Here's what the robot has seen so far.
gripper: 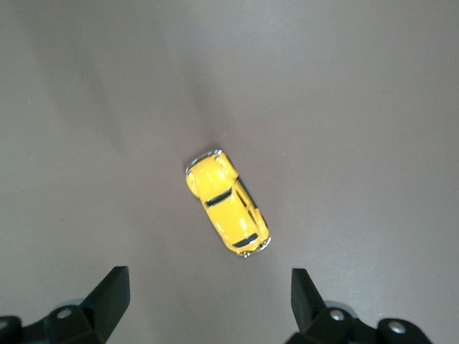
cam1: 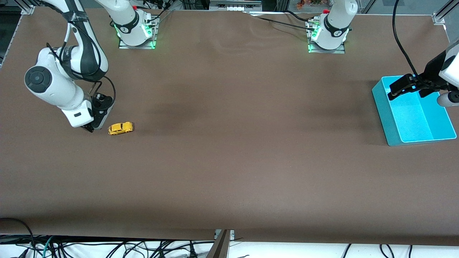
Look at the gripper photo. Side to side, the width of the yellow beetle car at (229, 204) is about 4.4 centimeters.
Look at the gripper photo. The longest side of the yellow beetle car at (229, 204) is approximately 10.5 centimeters.
